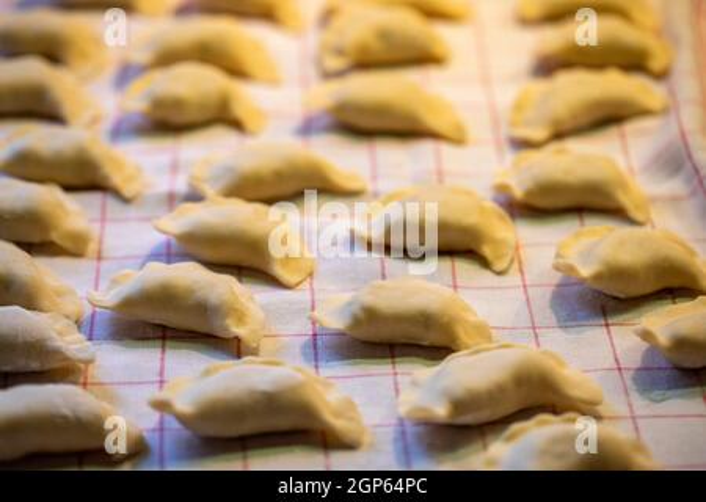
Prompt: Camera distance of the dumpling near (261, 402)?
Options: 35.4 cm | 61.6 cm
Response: 61.6 cm

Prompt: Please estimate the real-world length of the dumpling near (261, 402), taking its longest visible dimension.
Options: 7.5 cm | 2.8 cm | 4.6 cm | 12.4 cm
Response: 7.5 cm

